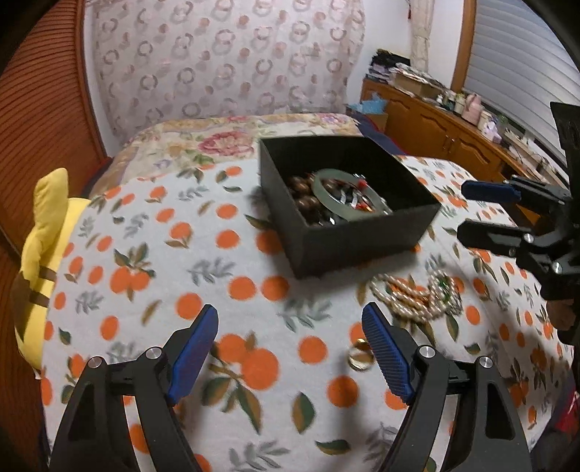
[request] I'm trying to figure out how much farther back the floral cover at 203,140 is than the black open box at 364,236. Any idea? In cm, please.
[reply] 83.3 centimetres.
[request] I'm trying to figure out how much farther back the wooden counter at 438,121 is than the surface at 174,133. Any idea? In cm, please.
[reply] 18.0 centimetres.
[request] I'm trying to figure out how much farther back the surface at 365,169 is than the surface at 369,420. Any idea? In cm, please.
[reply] 15.0 centimetres.
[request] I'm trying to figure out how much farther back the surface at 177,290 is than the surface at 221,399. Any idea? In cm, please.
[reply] 4.8 centimetres.
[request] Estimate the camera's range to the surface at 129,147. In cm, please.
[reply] 84.9 centimetres.
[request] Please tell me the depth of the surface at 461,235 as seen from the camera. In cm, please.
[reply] 11.2 centimetres.
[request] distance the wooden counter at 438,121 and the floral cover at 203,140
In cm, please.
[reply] 148.2 centimetres.
